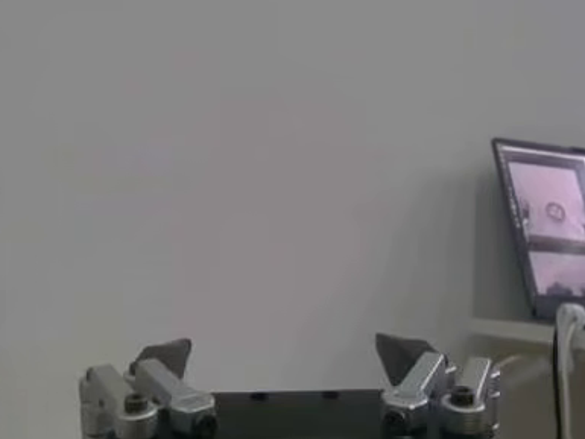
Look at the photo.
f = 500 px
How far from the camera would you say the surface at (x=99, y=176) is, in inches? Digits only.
24
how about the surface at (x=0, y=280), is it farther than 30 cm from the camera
Yes.
